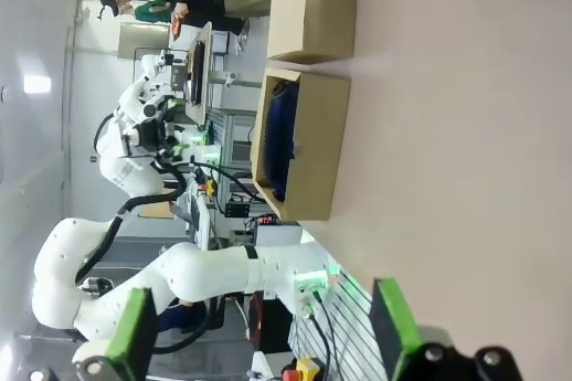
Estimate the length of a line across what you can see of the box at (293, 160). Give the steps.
Real span ~ 23.5 cm
Endpoints: (285, 219), (307, 73)
Span in the image = sqrt((307 - 285)**2 + (219 - 73)**2) = 148 px
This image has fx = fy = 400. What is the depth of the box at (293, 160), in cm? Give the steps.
Distance from the camera = focal length * real span / span in the image = 400 * 23.5 / 148 = 63.5 cm
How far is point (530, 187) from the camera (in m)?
0.273
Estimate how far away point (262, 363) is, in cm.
108.2
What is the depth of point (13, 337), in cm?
333.8
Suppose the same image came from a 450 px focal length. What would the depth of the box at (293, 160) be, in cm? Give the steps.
Distance from the camera = focal length * real span / span in the image = 450 * 23.5 / 148 = 71.5 cm
